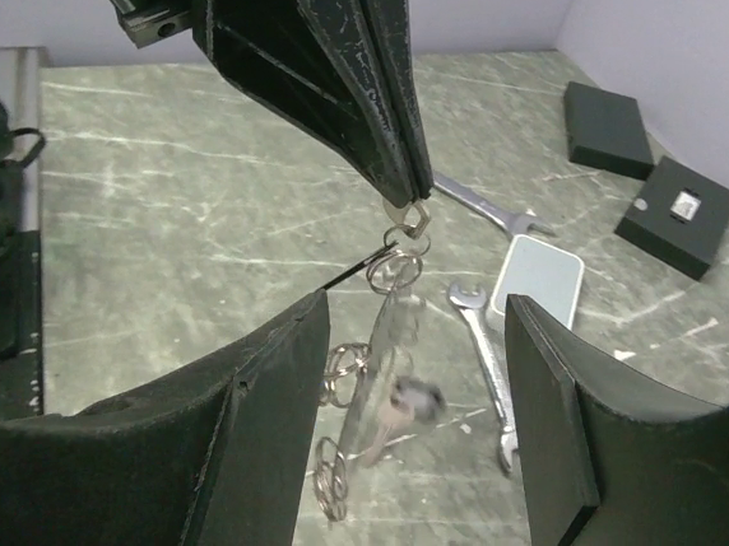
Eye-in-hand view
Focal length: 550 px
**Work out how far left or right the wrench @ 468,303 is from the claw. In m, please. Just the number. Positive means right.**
0.030

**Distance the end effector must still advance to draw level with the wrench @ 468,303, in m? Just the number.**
0.182

